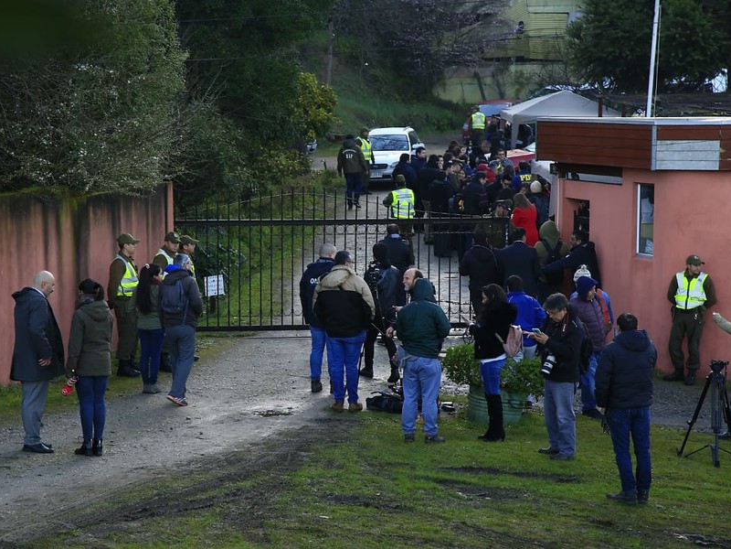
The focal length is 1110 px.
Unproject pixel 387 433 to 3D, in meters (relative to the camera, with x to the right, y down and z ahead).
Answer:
(0.23, 1.64, 11.42)

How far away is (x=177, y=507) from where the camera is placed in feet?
27.9

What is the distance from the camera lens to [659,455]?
11.4 meters

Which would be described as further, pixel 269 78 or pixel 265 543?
pixel 269 78

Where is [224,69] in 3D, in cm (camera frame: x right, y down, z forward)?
(-305, -441, 2383)

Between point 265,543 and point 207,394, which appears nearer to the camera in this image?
point 265,543

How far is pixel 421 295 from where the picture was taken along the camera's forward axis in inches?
429

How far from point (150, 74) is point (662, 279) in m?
7.72

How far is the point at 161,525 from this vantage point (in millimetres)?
8002

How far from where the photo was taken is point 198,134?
19988 mm

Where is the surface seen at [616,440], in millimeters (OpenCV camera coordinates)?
(2113, 1397, 9345)

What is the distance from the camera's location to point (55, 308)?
43.9 ft

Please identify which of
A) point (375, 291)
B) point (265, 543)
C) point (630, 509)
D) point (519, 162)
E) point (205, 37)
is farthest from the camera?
point (519, 162)

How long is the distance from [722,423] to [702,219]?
11.5 ft

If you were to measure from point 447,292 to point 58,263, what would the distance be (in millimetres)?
8462

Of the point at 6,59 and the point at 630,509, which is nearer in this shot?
the point at 6,59

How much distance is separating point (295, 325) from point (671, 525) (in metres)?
8.80

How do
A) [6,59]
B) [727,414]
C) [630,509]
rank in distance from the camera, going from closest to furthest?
[6,59] → [630,509] → [727,414]

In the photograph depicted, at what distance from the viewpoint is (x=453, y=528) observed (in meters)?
8.27

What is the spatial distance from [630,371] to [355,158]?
18785 mm

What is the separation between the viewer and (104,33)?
2898 mm

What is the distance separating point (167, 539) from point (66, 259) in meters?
6.63

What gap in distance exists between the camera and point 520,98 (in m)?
55.5
